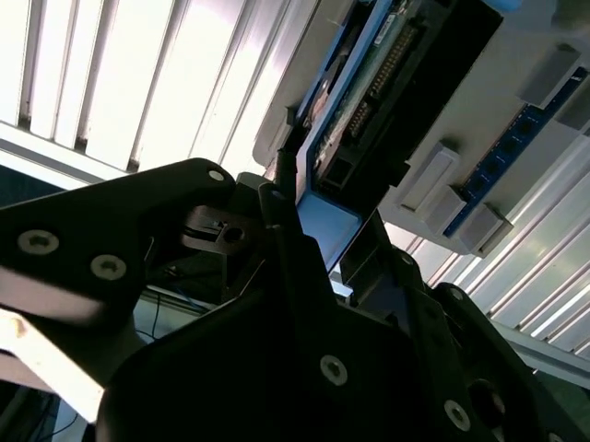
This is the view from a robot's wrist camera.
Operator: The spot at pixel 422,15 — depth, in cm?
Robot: 9.6 cm
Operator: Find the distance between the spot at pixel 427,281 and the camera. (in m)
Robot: 0.339 m
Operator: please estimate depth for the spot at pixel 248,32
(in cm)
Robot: 23.5 cm
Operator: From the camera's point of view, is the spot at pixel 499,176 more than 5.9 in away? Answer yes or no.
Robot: Yes
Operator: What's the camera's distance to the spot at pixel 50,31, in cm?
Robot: 23.4 cm
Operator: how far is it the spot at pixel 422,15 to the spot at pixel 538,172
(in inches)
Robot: 9.3 in
